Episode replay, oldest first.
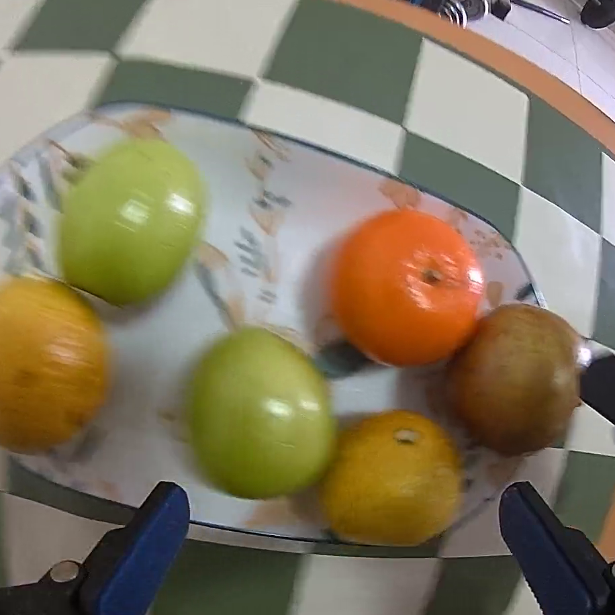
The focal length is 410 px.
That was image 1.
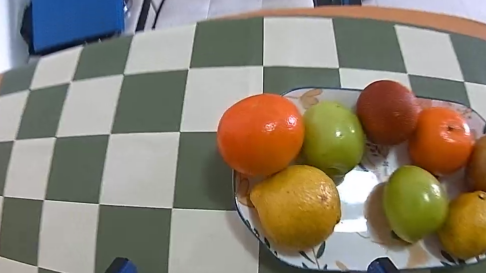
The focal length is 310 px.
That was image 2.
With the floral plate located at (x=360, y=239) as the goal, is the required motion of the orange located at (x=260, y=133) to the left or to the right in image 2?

right

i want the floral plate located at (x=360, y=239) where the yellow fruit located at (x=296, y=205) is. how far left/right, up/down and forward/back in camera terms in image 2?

2.5 in left, 1.4 in up, 1.7 in back

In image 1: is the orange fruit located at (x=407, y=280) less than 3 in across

yes

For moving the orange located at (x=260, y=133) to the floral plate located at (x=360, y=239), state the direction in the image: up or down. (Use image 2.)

down

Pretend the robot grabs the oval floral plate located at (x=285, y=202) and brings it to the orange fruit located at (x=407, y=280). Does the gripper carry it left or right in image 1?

right

